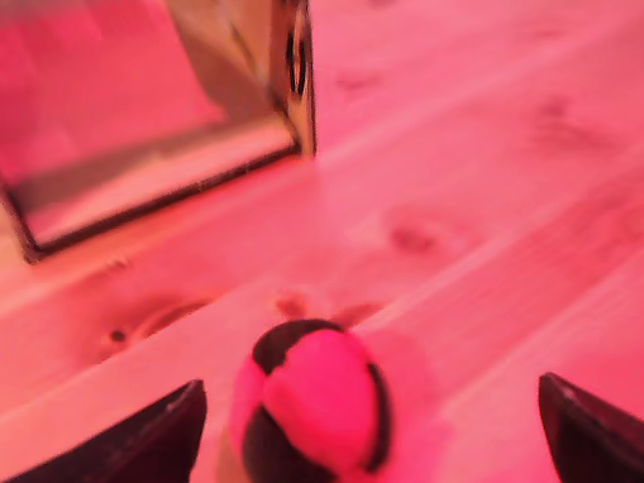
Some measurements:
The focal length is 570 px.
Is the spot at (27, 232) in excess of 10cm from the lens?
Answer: Yep.
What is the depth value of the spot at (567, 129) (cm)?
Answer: 33.6cm.
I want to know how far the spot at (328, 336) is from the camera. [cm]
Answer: 18.5cm.
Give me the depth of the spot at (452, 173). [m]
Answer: 0.310m.
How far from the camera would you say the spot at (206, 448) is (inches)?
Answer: 8.1in.
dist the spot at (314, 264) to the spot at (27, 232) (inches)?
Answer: 5.0in.
